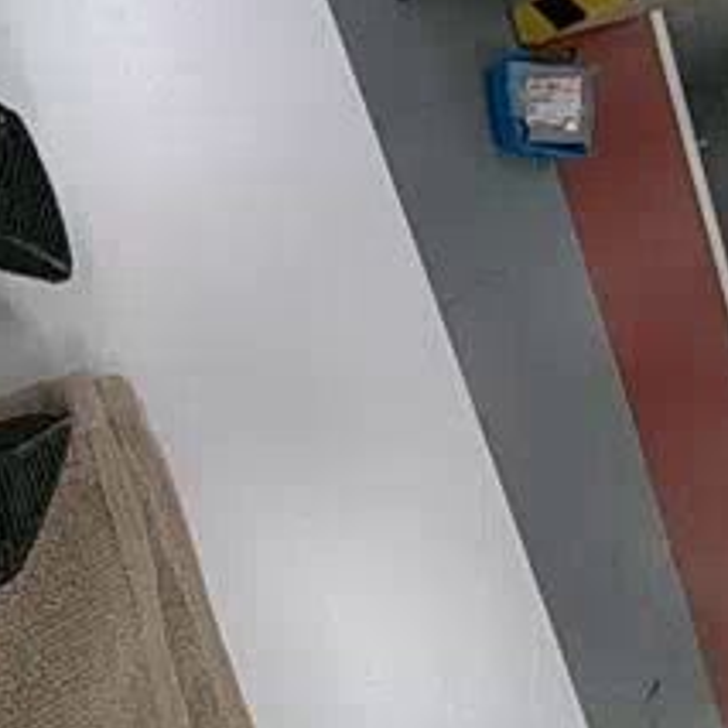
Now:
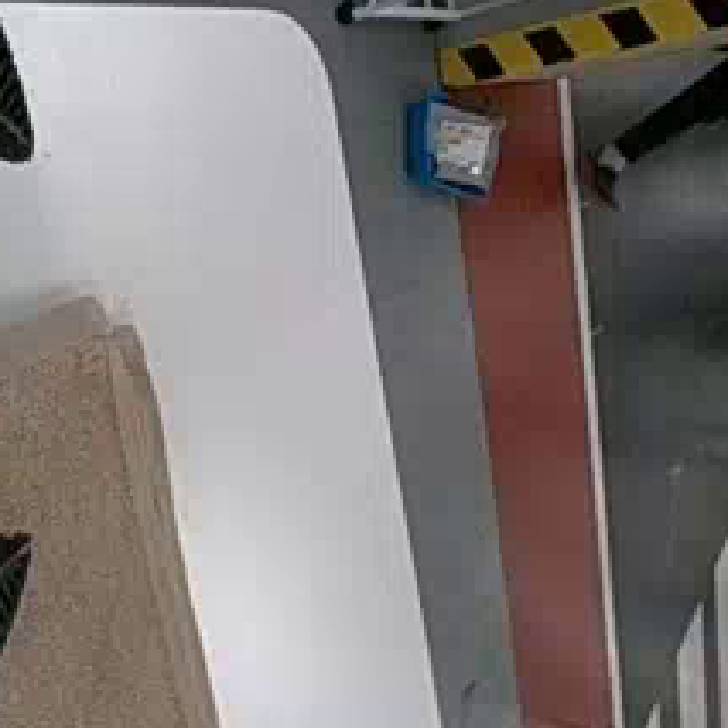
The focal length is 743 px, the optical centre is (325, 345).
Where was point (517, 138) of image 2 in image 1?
[614, 85]
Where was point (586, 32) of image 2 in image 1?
out of view
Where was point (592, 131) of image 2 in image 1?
[699, 63]
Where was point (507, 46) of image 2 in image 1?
out of view
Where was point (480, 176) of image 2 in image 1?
[577, 131]
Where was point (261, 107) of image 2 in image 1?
[224, 28]
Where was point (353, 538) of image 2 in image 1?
[444, 562]
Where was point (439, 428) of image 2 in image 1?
[574, 410]
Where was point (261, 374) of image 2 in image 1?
[277, 368]
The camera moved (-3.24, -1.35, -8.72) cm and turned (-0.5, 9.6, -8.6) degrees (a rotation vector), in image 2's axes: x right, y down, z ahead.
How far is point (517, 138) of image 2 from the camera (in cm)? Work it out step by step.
In image 1: (614, 85)
Lens distortion: small
Corrected for the turn = (614, 85) rotated by (0.5, -9.6, 8.6) degrees = (513, 126)
Disparity in y = 126 - 138 = -12 px
Pixels from centre = 126 - 345 = -219 px
Depth = (focal length · move down - pixels from centre · move ahead) / disparity = (743 · (-1.35) - (-219) · (-8.72)) / (-12) = (-1003.05 - 1909.68) / (-12) = -2912.73 / (-12) = 242.7 cm
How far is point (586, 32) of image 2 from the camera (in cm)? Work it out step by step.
In image 1: out of view, so can't triangulate
Estimated depth ≈ 177.0 cm
